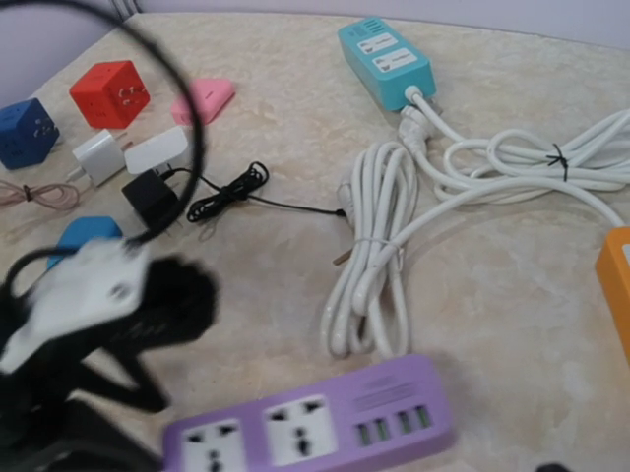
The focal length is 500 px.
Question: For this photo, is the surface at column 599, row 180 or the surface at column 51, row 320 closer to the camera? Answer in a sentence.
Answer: It's the surface at column 51, row 320.

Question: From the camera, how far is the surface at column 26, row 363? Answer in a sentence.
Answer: It's 18.8 cm away.

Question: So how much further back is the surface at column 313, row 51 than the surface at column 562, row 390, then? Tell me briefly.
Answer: Roughly 30.5 cm farther from the camera.

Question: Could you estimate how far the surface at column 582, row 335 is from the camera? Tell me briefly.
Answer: 27.8 cm from the camera.

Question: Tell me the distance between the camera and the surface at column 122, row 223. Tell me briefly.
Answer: 44.5 cm from the camera.

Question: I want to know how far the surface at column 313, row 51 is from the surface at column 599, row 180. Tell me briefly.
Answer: Somewhere around 35.9 cm.

